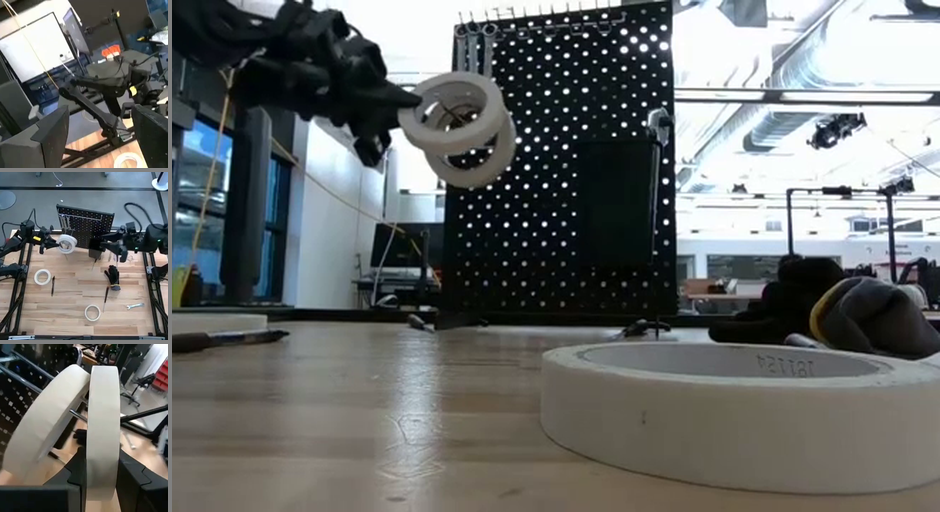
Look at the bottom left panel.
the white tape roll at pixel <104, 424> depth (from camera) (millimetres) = 87
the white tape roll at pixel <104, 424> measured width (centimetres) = 1.9
